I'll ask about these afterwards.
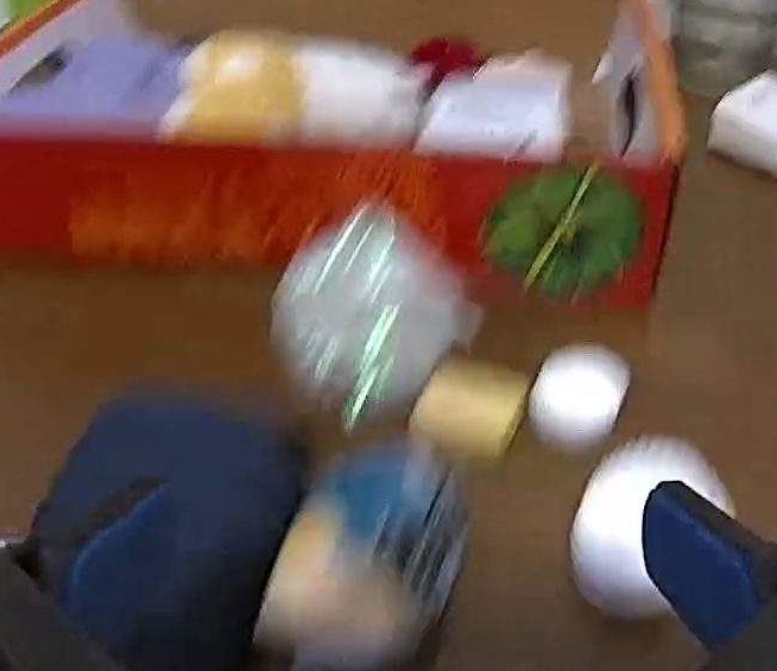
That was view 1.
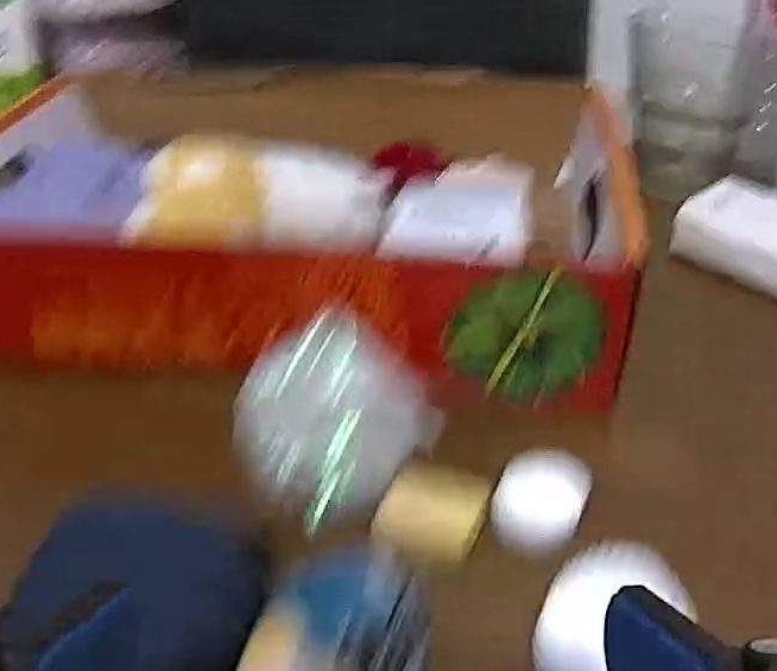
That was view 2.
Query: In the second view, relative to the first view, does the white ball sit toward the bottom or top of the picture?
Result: bottom
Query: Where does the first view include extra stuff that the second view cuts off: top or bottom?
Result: bottom
